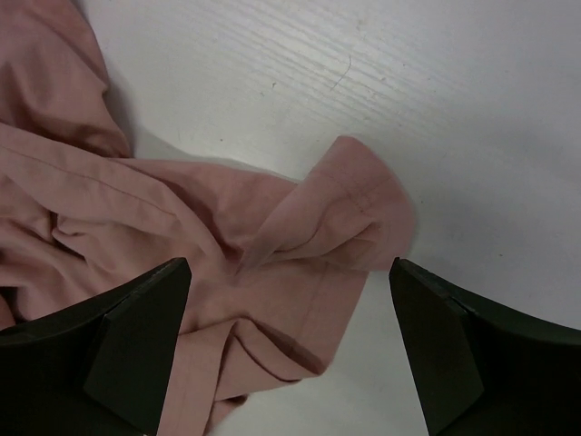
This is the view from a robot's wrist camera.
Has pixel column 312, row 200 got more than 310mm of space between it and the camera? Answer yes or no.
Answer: No
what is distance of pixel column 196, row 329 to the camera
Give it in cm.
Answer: About 24.4cm.
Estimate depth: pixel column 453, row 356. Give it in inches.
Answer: About 3.5in.
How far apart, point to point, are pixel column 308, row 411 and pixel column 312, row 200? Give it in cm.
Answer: Estimated: 15.5cm.
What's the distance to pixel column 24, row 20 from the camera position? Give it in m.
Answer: It's roughly 0.223m from the lens.
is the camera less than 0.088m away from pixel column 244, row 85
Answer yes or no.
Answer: No
